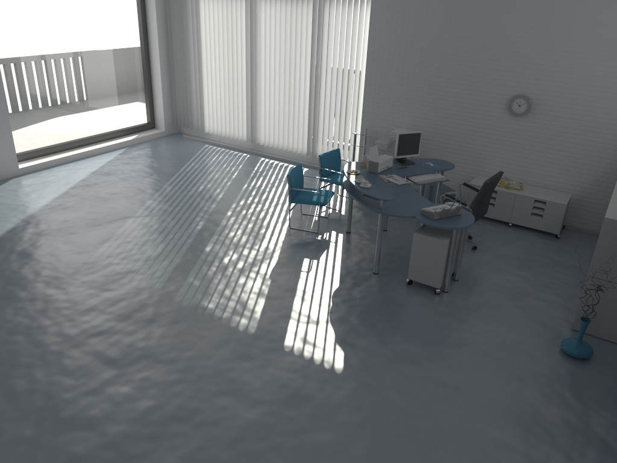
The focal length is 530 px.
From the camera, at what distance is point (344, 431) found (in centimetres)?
376

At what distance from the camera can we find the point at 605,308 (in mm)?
4775

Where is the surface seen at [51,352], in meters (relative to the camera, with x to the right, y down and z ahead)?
(-2.12, 1.00, 4.40)

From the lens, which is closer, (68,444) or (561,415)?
(68,444)

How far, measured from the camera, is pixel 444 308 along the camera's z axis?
17.2 feet

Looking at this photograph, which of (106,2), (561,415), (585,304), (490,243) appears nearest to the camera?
(561,415)

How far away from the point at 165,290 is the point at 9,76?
16.3 ft

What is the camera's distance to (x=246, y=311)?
507 cm

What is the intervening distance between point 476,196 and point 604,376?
2.31 m

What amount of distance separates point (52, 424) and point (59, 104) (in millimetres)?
6569

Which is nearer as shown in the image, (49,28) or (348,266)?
(348,266)

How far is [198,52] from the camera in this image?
9633 mm

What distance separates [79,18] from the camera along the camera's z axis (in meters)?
8.71

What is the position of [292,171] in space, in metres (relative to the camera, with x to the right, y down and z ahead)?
(-0.20, -0.75, 6.72)

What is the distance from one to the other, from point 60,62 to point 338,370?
7154 mm

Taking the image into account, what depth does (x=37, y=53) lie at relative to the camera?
8.27m

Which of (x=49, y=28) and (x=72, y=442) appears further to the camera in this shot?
(x=49, y=28)

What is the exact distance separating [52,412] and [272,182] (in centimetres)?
509

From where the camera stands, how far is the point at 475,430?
3819 mm

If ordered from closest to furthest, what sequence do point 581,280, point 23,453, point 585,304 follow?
1. point 23,453
2. point 585,304
3. point 581,280

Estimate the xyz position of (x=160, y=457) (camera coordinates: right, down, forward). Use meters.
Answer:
(-0.97, 1.48, 3.49)

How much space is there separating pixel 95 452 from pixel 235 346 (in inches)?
55.1

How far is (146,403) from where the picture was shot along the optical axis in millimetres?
3927
